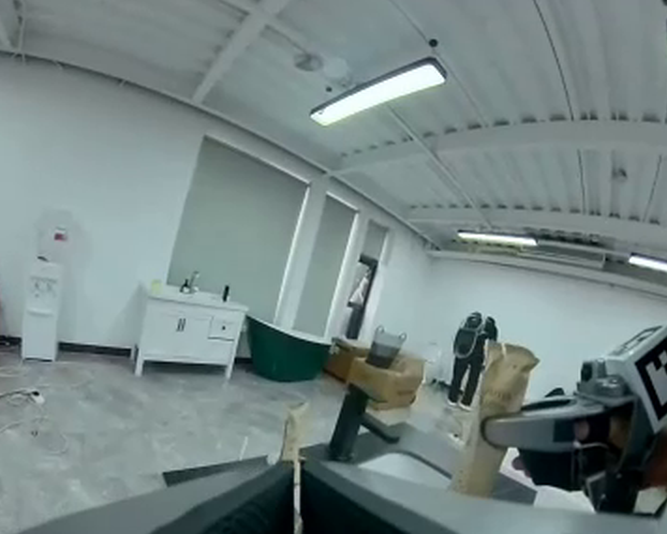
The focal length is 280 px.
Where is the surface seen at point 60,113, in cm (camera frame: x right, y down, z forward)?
(-240.4, -158.3, 182.2)

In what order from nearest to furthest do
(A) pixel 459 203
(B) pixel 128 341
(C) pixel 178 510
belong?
(C) pixel 178 510
(B) pixel 128 341
(A) pixel 459 203

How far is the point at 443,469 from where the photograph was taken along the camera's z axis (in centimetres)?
62.5

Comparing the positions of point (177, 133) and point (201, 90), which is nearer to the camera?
point (201, 90)

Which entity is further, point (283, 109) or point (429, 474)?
point (283, 109)

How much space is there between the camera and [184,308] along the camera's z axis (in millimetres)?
2328

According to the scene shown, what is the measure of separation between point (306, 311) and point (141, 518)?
13.283ft

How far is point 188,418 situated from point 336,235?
10.693 ft

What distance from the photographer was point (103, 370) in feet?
6.109

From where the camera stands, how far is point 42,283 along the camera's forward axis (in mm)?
1609

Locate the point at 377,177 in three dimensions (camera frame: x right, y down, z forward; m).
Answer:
(0.623, -1.263, 4.009)

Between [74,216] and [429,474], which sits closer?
[429,474]

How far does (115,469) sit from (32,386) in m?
1.067

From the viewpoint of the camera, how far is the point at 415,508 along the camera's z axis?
6.4 cm

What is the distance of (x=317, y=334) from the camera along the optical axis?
4235mm

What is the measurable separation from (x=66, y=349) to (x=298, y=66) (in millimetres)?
3115

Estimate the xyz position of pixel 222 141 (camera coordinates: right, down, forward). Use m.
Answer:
(-1.204, -1.457, 2.990)

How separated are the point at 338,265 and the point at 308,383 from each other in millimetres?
1883

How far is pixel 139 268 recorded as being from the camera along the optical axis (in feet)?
8.001

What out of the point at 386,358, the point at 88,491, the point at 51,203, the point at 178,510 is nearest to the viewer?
the point at 178,510

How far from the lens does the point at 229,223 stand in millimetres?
3150

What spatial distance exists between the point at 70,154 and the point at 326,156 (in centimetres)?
287.6

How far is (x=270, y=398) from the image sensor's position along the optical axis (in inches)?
97.75
